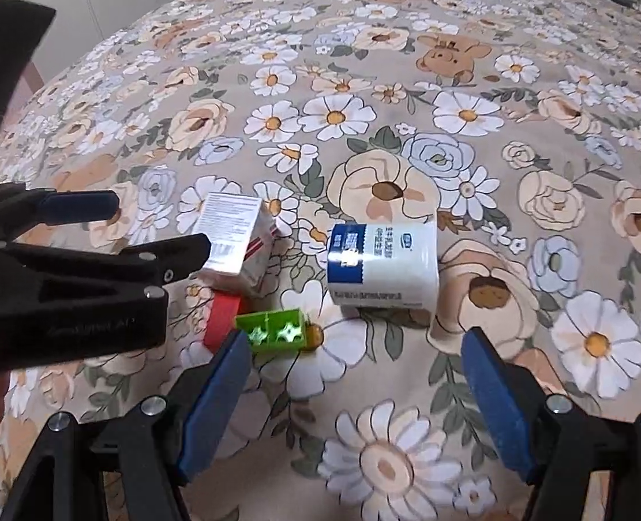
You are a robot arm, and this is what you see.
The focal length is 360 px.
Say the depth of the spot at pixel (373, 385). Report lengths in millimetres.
Approximately 203 mm.
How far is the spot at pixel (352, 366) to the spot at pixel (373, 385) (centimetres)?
Approximately 1.7 cm.
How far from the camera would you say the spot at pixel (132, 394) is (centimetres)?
Approximately 21.5 cm.
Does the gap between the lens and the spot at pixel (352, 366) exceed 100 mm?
Yep.
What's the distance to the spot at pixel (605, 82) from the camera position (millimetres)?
Approximately 351 mm.
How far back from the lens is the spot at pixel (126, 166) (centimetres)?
Approximately 35.2 cm.
